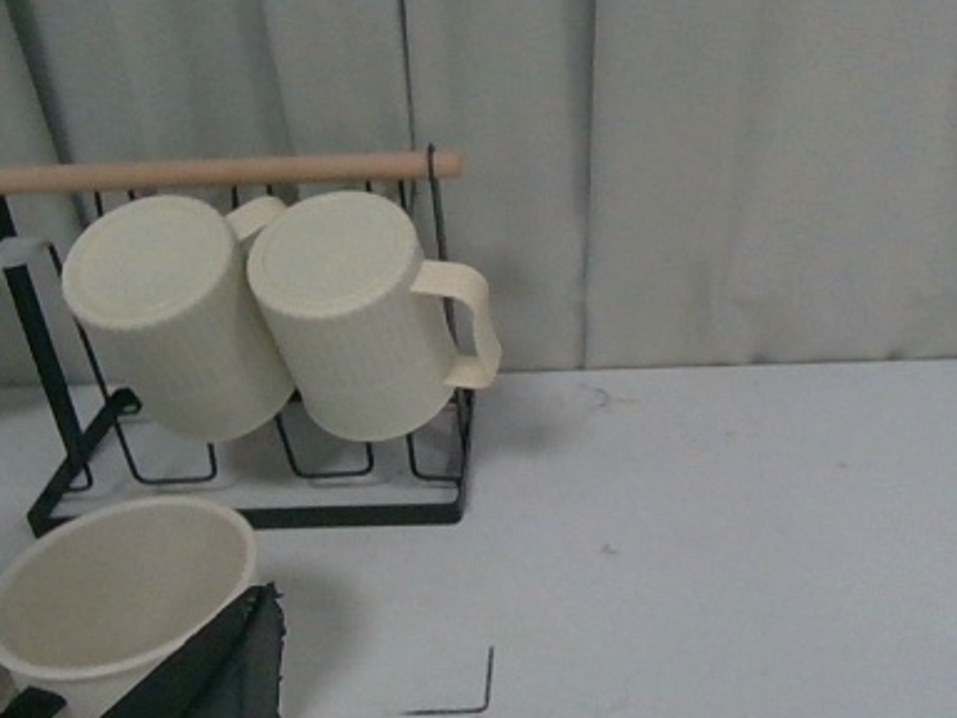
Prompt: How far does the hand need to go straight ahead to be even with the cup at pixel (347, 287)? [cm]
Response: It's 30.0 cm.

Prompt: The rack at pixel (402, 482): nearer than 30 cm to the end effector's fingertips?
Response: no

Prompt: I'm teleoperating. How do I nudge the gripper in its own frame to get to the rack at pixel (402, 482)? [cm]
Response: Go 9.7 cm to the left, 24.8 cm down and 35.3 cm forward.

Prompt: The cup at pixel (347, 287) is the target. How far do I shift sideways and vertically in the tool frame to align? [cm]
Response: The alignment correction needed for the cup at pixel (347, 287) in the gripper frame is 10.1 cm to the left and 10.9 cm down.

